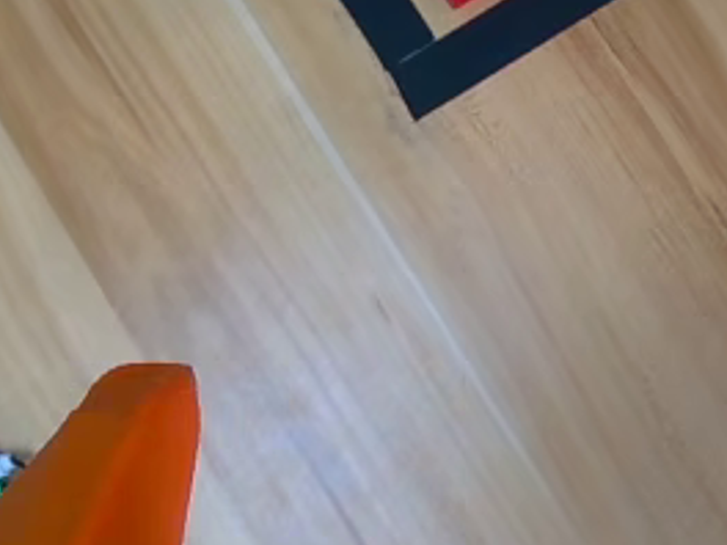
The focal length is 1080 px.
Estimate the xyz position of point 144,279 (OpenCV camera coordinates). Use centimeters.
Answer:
(-7.3, 0.3, 37.0)

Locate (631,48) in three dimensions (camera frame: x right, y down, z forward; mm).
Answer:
(90, -74, 357)

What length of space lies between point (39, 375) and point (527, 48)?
0.645 ft

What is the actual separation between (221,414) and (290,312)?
4.1 cm

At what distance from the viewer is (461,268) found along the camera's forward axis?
35.7 cm

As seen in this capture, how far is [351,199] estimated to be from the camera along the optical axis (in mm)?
364

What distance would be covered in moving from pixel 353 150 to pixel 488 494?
0.123 meters

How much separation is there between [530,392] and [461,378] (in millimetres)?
23

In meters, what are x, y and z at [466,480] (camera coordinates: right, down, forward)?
(0.034, 0.068, 0.350)

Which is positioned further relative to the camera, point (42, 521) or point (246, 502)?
point (246, 502)

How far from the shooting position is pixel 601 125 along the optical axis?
1.168 feet

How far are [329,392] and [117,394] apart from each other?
0.234 metres

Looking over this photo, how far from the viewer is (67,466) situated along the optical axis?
4.50 inches

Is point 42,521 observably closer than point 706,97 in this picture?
Yes

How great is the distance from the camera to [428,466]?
35.2cm

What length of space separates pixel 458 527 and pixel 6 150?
7.82 inches

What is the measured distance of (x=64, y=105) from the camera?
0.380m

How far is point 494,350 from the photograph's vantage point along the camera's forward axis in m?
0.353

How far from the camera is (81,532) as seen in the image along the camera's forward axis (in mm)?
106

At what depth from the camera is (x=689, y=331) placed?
34.5 cm

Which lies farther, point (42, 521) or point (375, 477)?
point (375, 477)
